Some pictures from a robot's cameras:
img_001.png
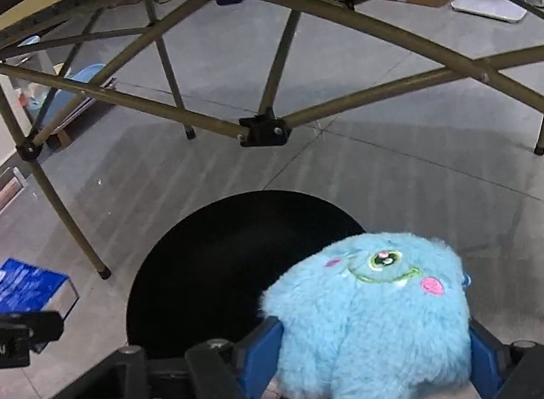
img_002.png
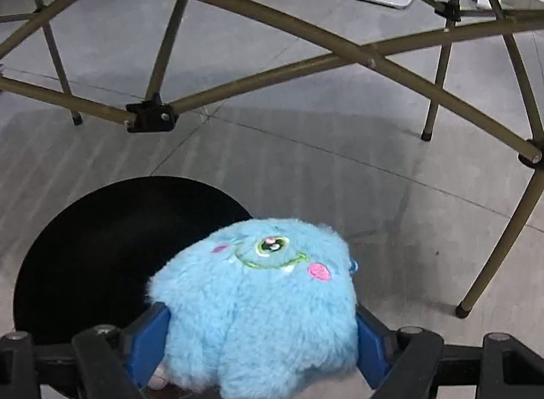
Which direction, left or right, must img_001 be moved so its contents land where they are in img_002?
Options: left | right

left

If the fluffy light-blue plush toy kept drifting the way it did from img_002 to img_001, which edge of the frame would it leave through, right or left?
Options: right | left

right

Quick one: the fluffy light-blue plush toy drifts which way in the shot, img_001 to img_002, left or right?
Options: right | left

left

